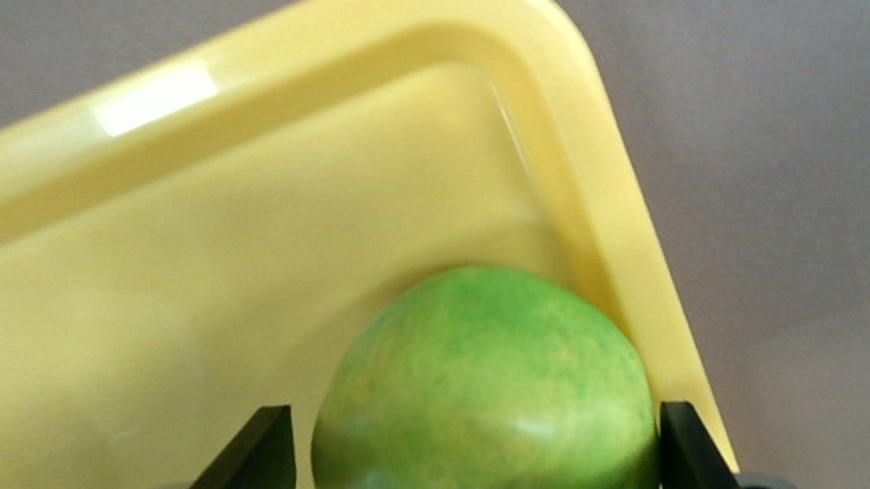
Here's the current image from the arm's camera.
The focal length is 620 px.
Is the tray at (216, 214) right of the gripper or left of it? Left.
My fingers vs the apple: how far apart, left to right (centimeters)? 0.4 cm to the right.
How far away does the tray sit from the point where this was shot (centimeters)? 17.2 cm.
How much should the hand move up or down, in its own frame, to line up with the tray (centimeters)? 5.1 cm up.
